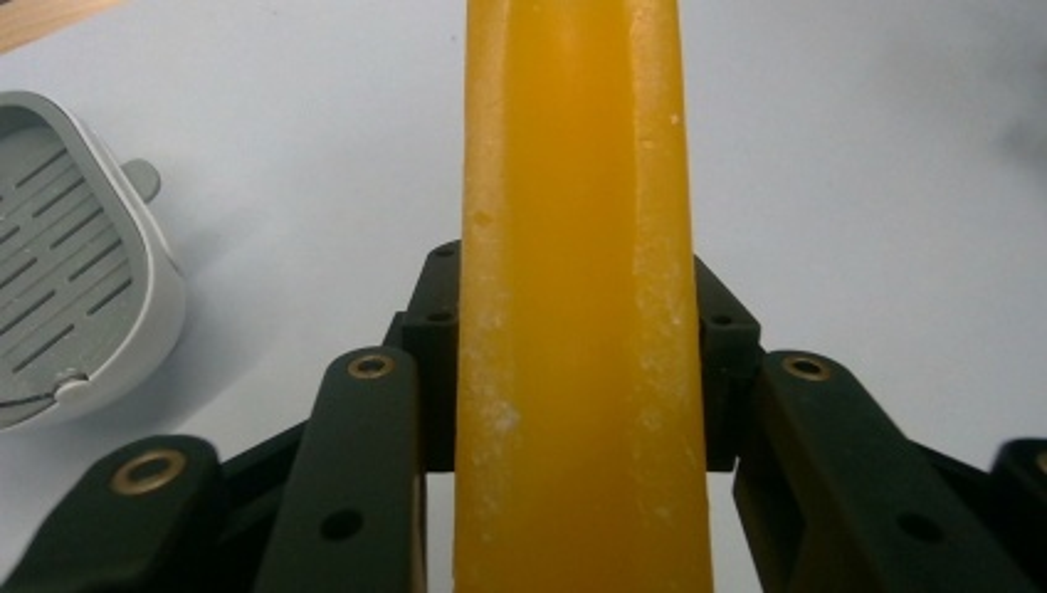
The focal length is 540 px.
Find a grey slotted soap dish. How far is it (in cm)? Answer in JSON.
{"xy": [92, 290], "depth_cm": 19.2}
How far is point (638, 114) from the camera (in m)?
0.081
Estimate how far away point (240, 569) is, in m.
0.062
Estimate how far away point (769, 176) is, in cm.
28.1
